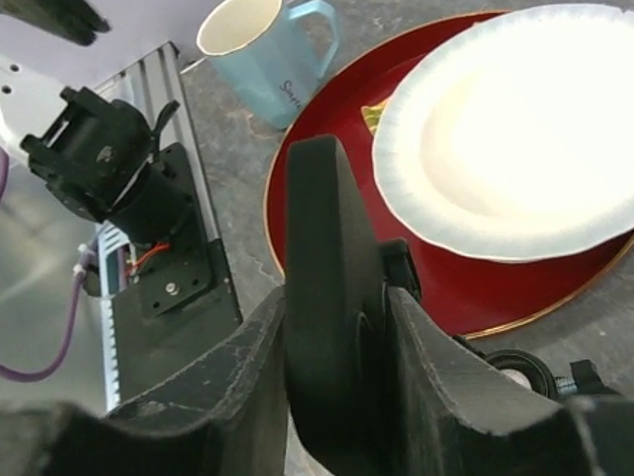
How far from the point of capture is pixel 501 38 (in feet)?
1.325

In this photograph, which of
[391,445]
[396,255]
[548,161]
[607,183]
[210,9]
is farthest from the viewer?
[210,9]

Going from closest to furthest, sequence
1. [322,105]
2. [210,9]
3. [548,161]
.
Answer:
[548,161] < [322,105] < [210,9]

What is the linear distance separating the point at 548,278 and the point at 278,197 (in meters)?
0.230

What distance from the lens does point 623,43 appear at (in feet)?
1.152

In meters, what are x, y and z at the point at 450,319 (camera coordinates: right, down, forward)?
(0.087, 0.053, 0.363)

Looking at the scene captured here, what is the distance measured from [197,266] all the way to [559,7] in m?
0.350

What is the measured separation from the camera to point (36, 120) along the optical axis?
0.415 metres

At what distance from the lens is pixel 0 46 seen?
0.684m

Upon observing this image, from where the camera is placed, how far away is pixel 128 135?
0.443 metres

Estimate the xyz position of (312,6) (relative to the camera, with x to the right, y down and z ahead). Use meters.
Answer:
(-0.003, -0.191, 0.457)

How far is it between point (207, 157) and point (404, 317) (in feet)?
1.606

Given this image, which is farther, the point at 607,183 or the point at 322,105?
the point at 322,105

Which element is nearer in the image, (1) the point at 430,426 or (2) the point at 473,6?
(1) the point at 430,426

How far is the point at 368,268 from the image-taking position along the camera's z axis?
14.3cm

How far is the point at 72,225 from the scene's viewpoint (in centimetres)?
61.7

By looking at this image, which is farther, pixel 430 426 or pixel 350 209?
pixel 350 209

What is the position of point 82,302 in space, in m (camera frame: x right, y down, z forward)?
(-0.221, 0.061, 0.544)

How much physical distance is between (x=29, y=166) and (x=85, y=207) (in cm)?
5.0

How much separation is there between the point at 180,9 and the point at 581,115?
0.532 m

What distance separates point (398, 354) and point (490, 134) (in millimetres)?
317

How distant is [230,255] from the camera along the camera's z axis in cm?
49.4

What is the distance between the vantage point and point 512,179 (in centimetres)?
37.2
